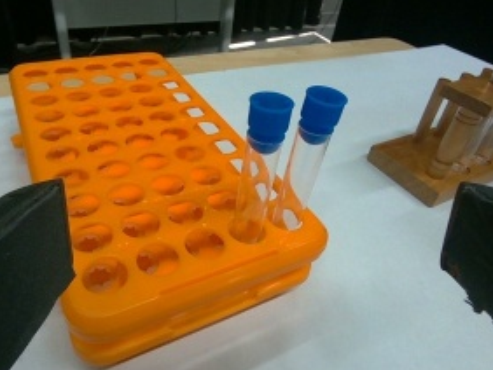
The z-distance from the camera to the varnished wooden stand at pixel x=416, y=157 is 31 centimeters.
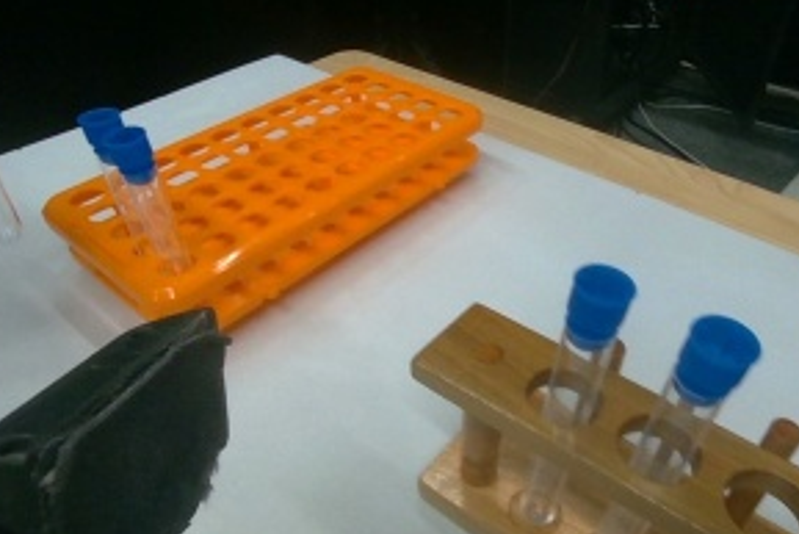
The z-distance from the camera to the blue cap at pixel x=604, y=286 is 16 centimeters.
